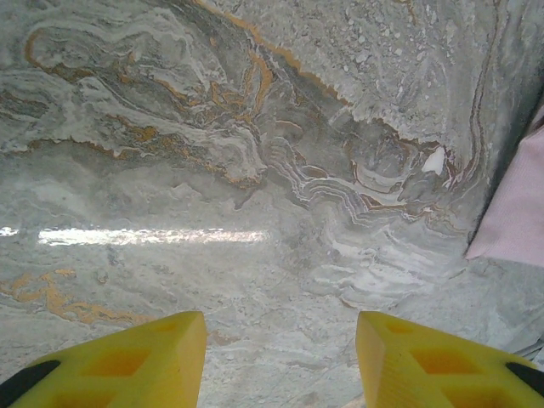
Query: how far till the fingertips are even with the pink fabric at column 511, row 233
Result: 19.7 centimetres.
Query: Is the pink fabric positioned to the left or right of the gripper in this frame?
Result: Right.
